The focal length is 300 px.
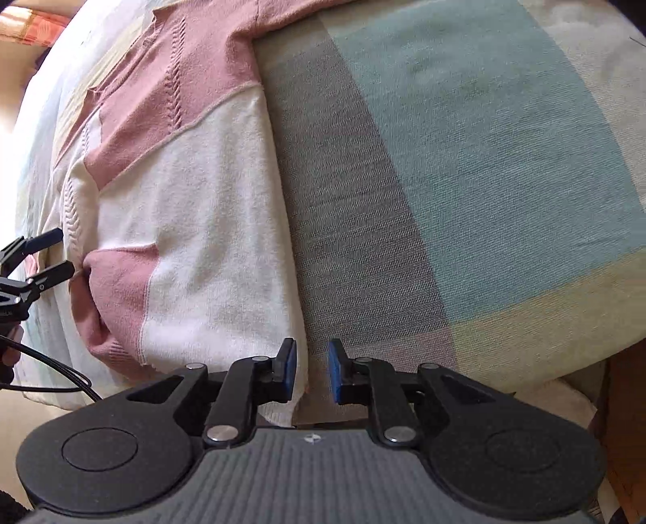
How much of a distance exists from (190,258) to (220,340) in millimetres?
81

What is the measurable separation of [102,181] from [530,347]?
486 mm

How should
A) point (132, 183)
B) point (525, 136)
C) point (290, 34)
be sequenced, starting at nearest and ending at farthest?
1. point (525, 136)
2. point (290, 34)
3. point (132, 183)

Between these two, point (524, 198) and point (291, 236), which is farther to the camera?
point (291, 236)

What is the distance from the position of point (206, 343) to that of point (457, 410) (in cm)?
23.2

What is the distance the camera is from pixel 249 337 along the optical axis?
0.239 metres

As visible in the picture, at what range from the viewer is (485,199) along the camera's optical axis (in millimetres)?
173

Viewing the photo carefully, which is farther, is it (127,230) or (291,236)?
(127,230)

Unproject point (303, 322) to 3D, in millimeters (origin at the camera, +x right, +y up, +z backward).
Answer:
(-7, -34, -228)

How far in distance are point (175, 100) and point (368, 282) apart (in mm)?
282

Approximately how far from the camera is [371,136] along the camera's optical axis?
0.660 ft

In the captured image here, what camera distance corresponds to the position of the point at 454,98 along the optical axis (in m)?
0.173

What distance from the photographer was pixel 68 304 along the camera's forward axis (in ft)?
1.315

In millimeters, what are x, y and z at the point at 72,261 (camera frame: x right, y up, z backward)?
(-321, 21, -308)

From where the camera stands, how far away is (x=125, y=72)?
1.050ft

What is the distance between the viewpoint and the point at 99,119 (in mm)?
349

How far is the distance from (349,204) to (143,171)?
242 millimetres

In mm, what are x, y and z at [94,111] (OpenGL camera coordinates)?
(-376, 287, -357)

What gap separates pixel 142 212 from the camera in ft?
0.963

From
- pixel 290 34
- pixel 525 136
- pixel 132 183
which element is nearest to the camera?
pixel 525 136

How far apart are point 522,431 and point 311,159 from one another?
0.713ft

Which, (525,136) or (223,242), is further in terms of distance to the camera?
(223,242)

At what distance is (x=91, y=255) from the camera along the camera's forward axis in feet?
1.027
